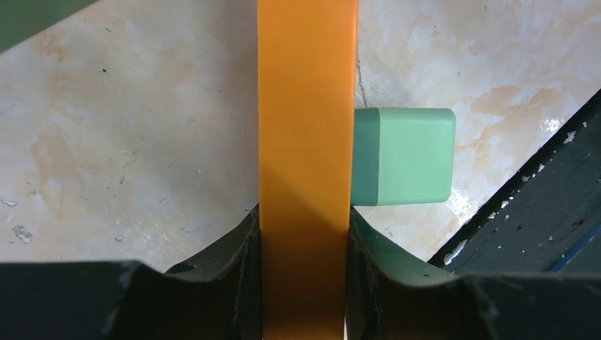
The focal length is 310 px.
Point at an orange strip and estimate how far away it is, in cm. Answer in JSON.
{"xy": [307, 27], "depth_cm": 9.3}
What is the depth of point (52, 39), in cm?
12.3
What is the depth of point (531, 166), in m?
0.18
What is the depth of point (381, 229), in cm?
16.8
